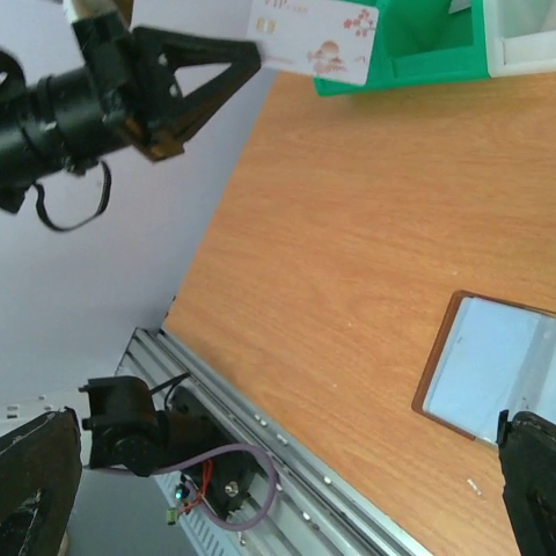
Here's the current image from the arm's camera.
Where would you grab the white bin @ (x=536, y=22), its left or right side, to pull it out toward the nearest side edge of the image?
Answer:
Right.
One statement says the white bin @ (x=536, y=22) is right of the image centre; another says it is left. Which should be accepted, the second or the first?
Answer:
The first.
